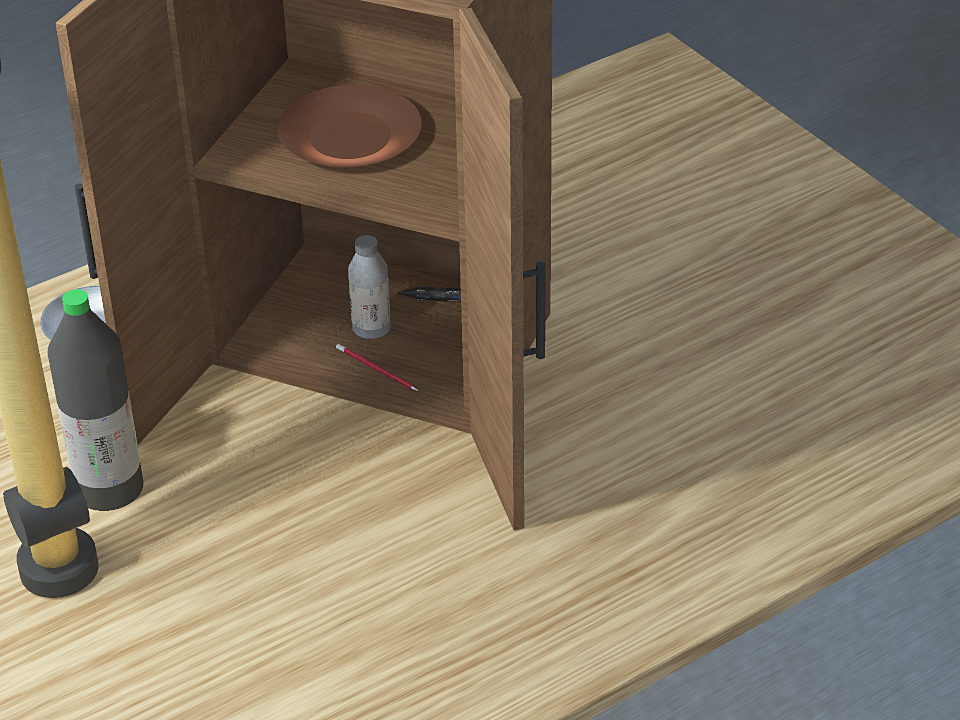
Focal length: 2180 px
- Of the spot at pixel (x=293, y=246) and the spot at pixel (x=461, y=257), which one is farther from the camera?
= spot at pixel (x=293, y=246)
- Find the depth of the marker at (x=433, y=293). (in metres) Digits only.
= 3.01
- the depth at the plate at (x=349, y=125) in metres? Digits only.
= 2.80
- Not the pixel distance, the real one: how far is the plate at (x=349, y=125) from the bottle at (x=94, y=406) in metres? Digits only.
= 0.49
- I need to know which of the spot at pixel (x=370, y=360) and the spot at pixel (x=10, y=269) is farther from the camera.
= spot at pixel (x=370, y=360)
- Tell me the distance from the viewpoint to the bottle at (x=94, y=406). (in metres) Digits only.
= 2.63
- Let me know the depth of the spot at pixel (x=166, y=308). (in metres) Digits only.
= 2.80
